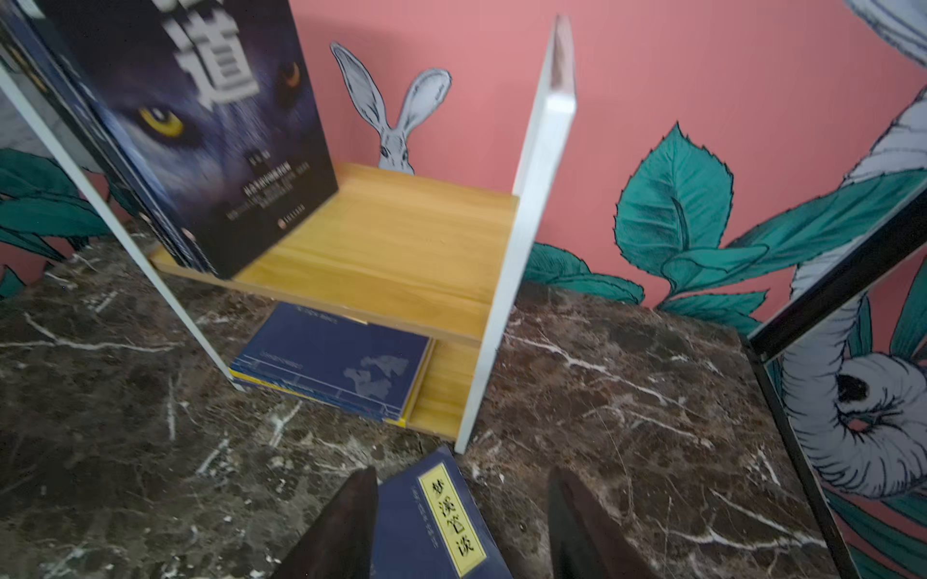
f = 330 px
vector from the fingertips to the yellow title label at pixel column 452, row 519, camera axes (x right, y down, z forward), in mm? -6, 160, 239
